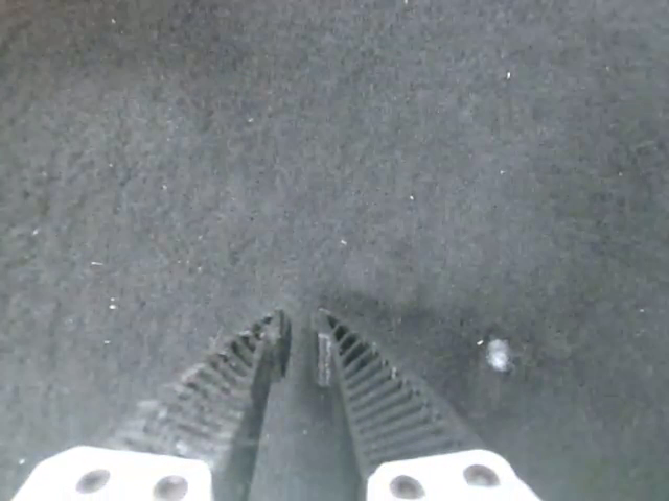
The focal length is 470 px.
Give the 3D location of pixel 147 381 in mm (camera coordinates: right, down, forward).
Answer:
(-54, 41, 145)

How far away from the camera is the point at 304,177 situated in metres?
0.147

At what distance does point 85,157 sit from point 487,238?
0.416 ft

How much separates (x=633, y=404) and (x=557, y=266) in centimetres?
4.8

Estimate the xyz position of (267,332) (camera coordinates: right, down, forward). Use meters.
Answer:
(-0.015, 0.021, 0.115)

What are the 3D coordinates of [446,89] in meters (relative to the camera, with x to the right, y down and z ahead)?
(0.037, -0.049, 0.148)

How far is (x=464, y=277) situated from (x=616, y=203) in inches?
2.04

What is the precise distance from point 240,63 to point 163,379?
0.100 m

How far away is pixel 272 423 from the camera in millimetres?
144

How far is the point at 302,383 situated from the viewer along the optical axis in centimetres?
14.1

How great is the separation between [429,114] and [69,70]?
113 mm

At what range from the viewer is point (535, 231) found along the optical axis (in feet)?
0.480

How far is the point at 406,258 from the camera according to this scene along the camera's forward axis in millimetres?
146

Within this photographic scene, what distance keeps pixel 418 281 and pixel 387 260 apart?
12 mm

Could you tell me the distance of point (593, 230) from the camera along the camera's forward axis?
14.6cm

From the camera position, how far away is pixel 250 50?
0.149 meters

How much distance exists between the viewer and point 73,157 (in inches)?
5.82

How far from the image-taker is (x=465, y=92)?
0.485ft
